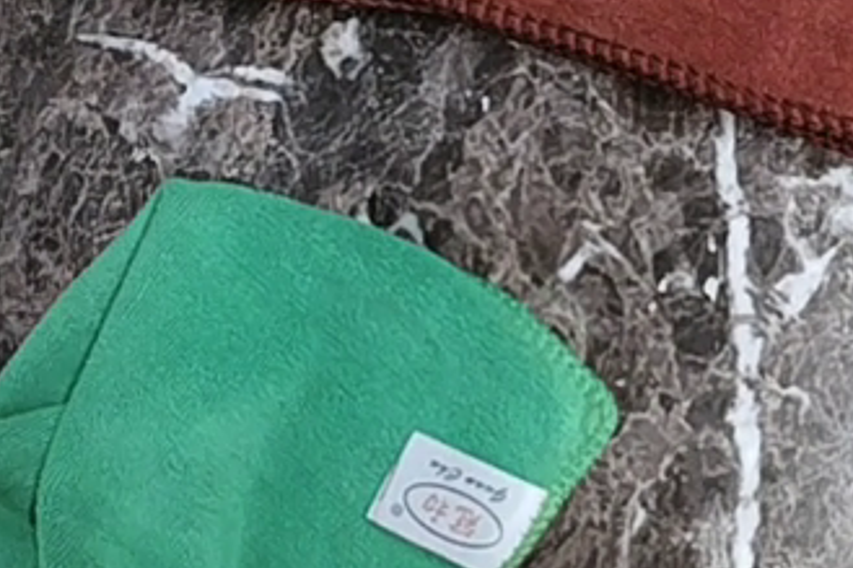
**Question:** Is the white tag more than 2 centimeters wide? Yes or no?
**Answer:** Yes.

**Question:** To reach the green towel located at (x=216, y=499), does the white tag need to go left or right, judging by the image?
**Answer:** Left.

